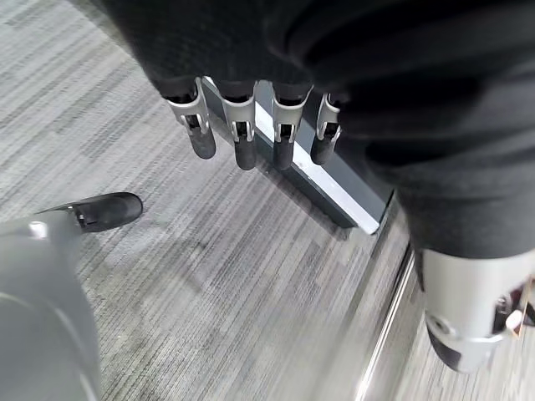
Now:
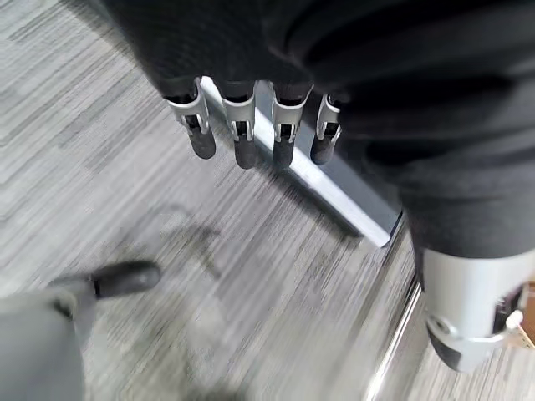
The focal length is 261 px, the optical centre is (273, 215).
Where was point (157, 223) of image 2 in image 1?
[154, 211]
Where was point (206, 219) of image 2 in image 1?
[203, 208]
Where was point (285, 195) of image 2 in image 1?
[278, 186]
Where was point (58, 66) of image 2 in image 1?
[56, 53]
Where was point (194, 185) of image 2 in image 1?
[191, 174]
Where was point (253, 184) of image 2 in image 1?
[248, 175]
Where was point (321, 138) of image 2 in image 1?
on the gripper
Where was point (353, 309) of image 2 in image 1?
[345, 298]
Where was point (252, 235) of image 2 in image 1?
[248, 224]
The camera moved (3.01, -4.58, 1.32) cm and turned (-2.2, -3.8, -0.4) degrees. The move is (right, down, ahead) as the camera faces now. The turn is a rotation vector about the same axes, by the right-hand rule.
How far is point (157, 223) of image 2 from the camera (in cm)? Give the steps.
Same point in image 1: (154, 211)
Lens distortion: small
Corrected for the turn = (154, 211) rotated by (2.2, 3.8, 0.4) degrees = (174, 200)
Disparity in y = 200 - 223 = -23 px
Pixels from centre = 200 - 215 = -15 px
Depth = (focal length * move down - pixels from centre * move ahead) / disparity = (261 * (-4.58) - (-15) * 1.32) / (-23) = (-1195.38 - (-19.8)) / (-23) = -1175.58 / (-23) = 51.1 cm
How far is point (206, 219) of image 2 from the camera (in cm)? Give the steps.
Same point in image 1: (203, 208)
Lens distortion: small
Corrected for the turn = (203, 208) rotated by (2.2, 3.8, 0.4) degrees = (221, 198)
Disparity in y = 198 - 219 = -21 px
Pixels from centre = 198 - 215 = -17 px
Depth = (focal length * move down - pixels from centre * move ahead) / disparity = (261 * (-4.58) - (-17) * 1.32) / (-21) = (-1195.38 - (-22.44)) / (-21) = -1172.94 / (-21) = 55.9 cm
